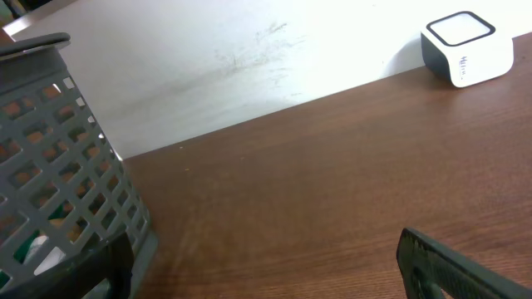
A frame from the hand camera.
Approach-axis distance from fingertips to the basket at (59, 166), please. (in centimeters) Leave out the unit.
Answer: 14.8
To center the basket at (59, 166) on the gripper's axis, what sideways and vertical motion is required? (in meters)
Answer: 0.195 to the left; 0.053 down
